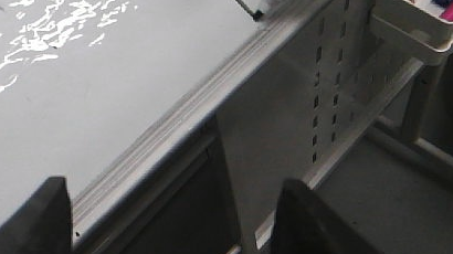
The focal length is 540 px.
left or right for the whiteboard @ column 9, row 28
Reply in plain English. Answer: Going by the photo, left.
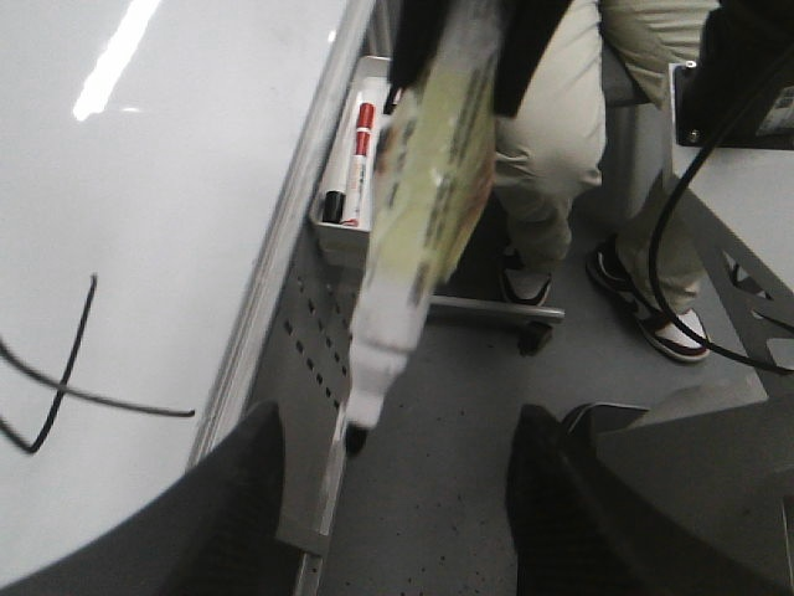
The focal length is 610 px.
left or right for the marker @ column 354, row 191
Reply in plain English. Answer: Going by the photo, left.
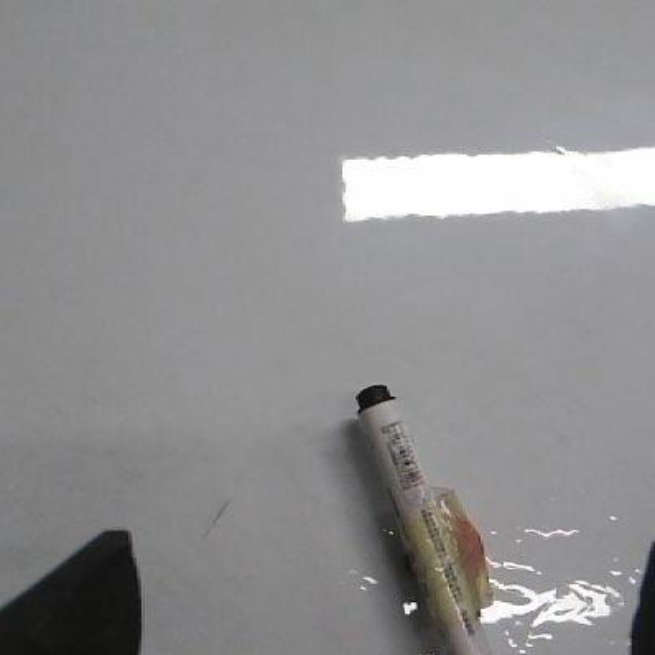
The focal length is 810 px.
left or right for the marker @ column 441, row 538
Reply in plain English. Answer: Going by the photo, right.
